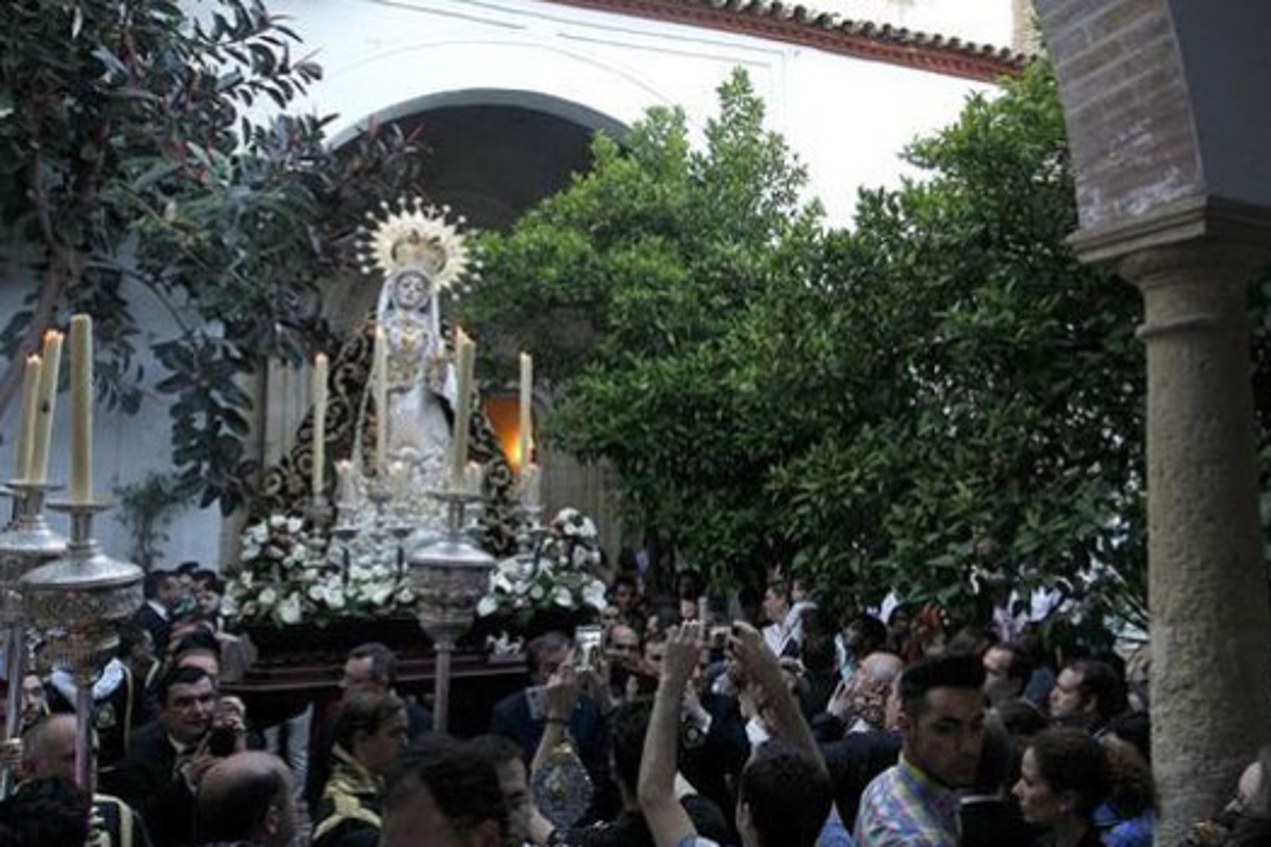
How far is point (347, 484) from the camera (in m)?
9.672
